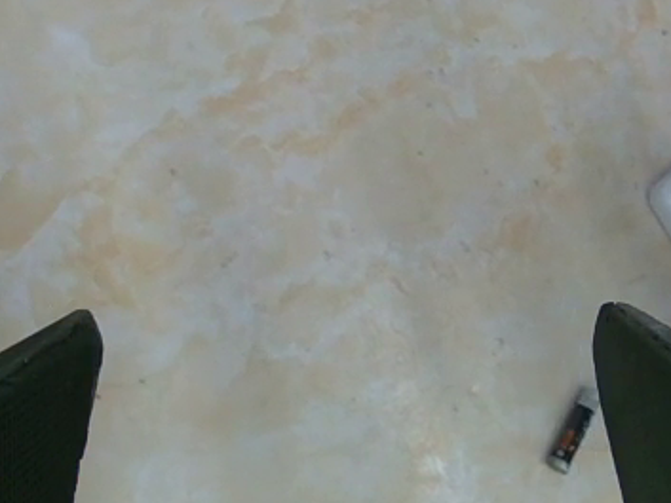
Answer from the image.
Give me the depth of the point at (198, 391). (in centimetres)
Roughly 34.5 centimetres
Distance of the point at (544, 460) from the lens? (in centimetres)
Roughly 38.8 centimetres
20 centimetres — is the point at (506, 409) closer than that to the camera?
No
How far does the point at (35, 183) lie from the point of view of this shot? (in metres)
Roughly 0.337 metres
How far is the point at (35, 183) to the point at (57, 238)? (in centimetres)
Roughly 2.5 centimetres
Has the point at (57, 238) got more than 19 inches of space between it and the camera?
No
